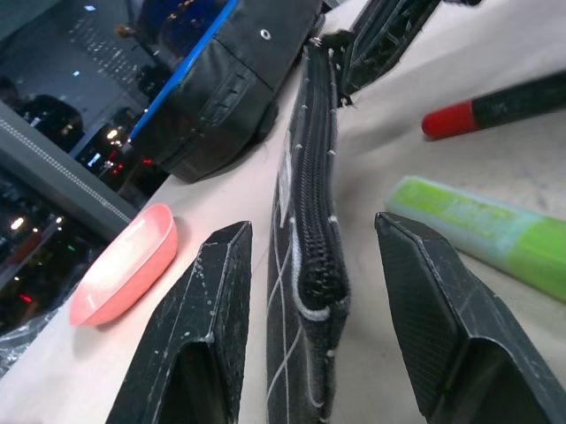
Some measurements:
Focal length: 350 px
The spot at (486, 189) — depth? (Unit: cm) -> The distance from the camera to the spot at (486, 189) is 17.4 cm.
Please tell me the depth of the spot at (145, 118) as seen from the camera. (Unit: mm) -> In camera coordinates, the spot at (145, 118) has a depth of 466 mm.
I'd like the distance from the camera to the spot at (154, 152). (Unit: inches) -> Measured from the camera, the spot at (154, 152) is 19.8 in away.
